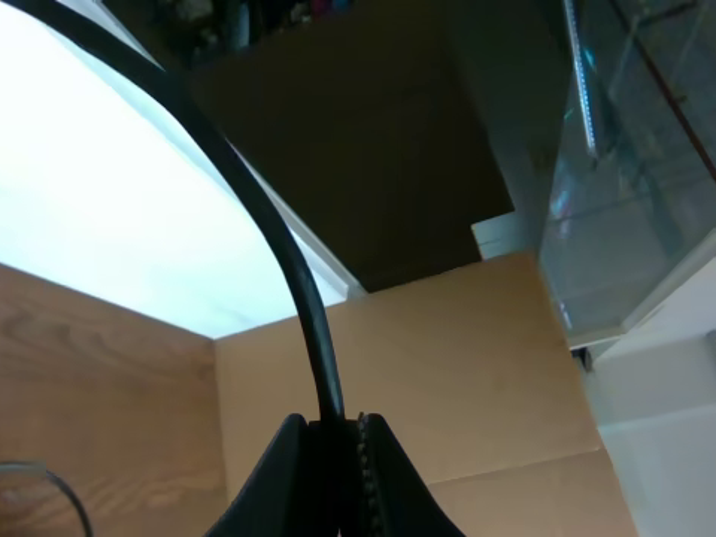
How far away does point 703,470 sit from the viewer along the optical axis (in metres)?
2.701

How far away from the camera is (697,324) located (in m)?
2.541

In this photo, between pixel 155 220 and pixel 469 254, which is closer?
pixel 155 220

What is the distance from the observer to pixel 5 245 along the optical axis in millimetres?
628

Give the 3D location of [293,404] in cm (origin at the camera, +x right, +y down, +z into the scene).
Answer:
(-14.5, 30.2, 106.8)

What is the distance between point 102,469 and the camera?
73.6 centimetres

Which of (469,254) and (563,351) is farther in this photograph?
(469,254)

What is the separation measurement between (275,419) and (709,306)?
6.581 ft

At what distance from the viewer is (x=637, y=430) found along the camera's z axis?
112.50 inches

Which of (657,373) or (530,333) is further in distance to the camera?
(657,373)

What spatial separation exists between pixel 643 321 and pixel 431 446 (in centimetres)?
162.5

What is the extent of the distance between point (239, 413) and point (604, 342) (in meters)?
2.077

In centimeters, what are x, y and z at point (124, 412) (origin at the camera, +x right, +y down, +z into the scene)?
(-40.4, 24.9, 81.6)

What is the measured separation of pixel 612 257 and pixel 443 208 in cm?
170.5

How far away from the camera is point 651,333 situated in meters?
2.533

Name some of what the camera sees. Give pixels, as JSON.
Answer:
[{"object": "lifted black strand", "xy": [288, 255]}]

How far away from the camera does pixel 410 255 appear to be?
1.061 meters

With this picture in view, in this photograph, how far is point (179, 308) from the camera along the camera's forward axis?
956 mm
